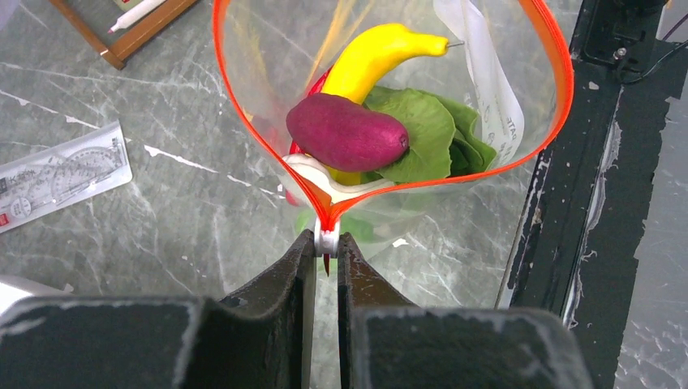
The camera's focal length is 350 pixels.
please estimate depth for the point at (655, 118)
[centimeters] 37.7cm.
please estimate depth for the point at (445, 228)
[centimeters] 37.1cm.
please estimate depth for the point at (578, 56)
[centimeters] 40.4cm.
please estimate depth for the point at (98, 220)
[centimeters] 39.9cm.
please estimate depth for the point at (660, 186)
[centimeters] 36.1cm.
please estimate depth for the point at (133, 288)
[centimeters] 37.8cm.
